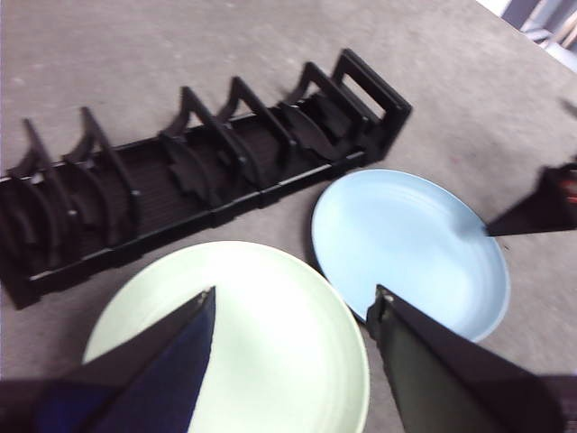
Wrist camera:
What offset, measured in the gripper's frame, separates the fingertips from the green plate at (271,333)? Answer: Left: 0.019 m, down: 0.135 m, forward: 0.166 m
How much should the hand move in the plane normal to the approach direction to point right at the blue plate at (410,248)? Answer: Right: 0.120 m, down: 0.108 m
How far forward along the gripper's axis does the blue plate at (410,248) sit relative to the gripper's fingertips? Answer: 0.273 m
